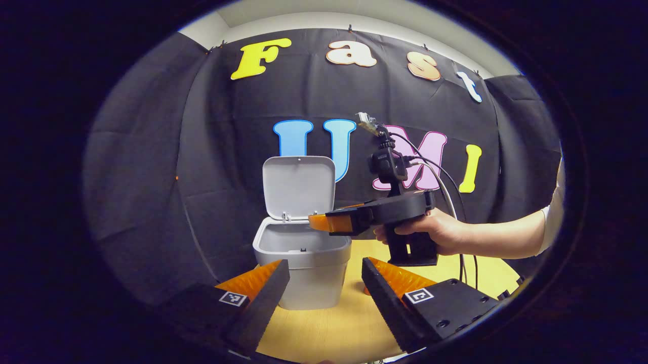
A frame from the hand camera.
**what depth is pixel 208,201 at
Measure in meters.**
Around 0.657m.

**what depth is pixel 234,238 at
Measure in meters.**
Around 0.783m.

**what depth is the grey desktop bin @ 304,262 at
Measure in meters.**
Around 0.308m.

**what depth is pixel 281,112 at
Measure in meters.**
Around 0.589m.

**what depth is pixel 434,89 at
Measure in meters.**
Around 0.503m.

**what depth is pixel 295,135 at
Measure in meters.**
Around 0.621m.

